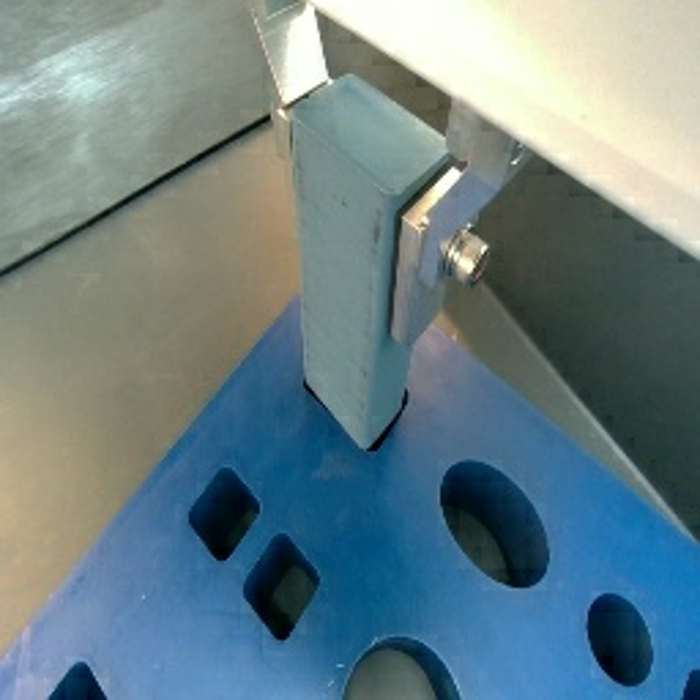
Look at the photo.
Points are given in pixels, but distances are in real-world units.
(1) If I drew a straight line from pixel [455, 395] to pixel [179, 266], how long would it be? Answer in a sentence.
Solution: Measured in 3D, the distance from pixel [455, 395] to pixel [179, 266] is 19.9 cm.
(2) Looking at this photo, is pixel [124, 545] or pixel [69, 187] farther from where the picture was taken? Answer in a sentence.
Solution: As for pixel [124, 545] and pixel [69, 187], the farther away is pixel [69, 187].
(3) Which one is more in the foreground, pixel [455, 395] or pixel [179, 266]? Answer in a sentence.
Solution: For pixel [455, 395] versus pixel [179, 266], closer to the camera is pixel [455, 395].
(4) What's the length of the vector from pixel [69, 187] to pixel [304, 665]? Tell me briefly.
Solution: Pixel [69, 187] and pixel [304, 665] sit about 28.8 cm from each other.
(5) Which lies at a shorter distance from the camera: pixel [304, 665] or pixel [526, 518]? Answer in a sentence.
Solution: Comparing how far pixel [304, 665] and pixel [526, 518] are from the camera, the nearer is pixel [304, 665].
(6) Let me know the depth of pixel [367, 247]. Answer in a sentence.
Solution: In this image, the depth of pixel [367, 247] is roughly 12.2 cm.
